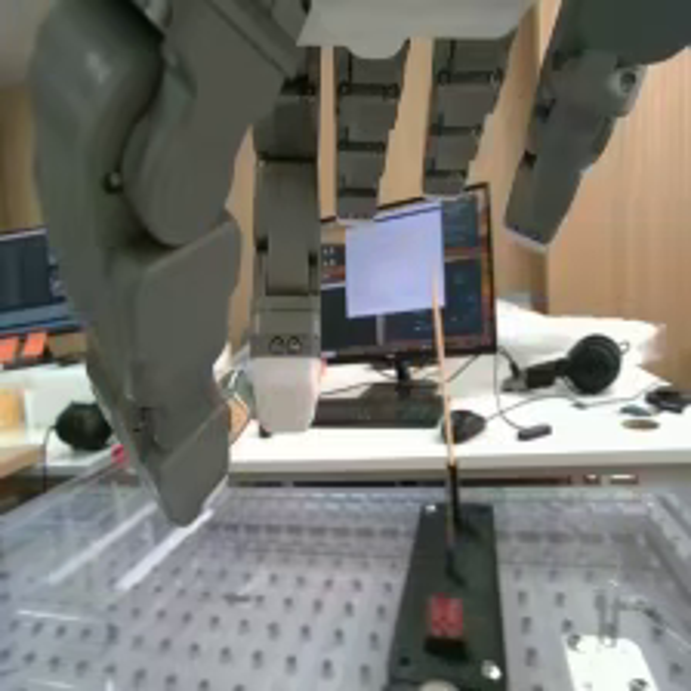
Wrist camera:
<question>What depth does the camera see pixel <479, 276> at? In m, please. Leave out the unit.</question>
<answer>1.039</answer>
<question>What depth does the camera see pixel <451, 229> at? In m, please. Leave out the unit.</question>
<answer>1.069</answer>
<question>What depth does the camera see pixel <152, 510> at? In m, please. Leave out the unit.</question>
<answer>0.501</answer>
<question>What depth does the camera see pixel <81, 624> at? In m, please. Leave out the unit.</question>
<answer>0.329</answer>
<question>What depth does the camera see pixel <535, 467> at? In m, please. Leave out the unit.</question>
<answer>0.704</answer>
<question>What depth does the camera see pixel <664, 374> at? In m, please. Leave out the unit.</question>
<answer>2.201</answer>
